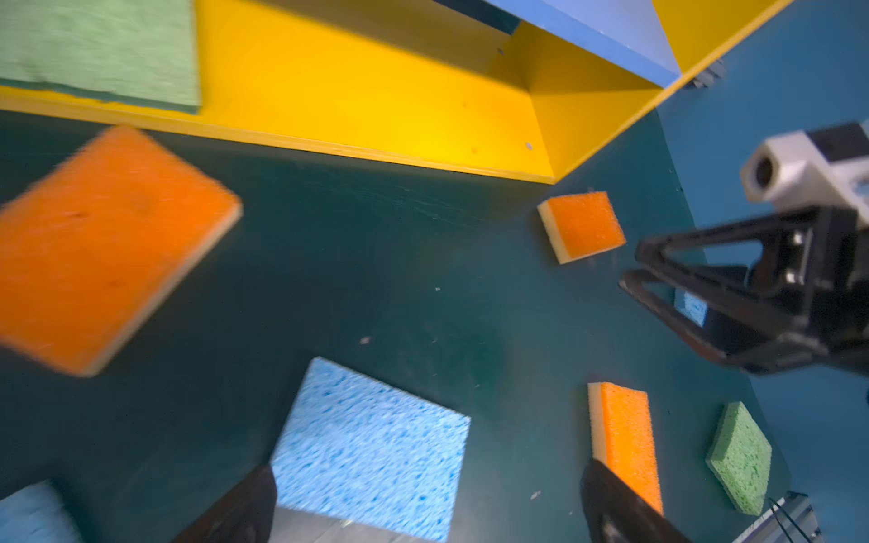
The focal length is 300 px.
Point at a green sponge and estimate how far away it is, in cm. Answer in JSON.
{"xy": [740, 453], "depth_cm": 37.6}
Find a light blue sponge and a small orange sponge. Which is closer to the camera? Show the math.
Light blue sponge: at (369, 451), depth ~ 19.2 cm
Small orange sponge: at (580, 221), depth ~ 34.8 cm
Depths: 19.2 < 34.8
Answer: light blue sponge
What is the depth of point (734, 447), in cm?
37.4
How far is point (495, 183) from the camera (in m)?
0.33
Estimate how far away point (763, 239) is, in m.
0.18
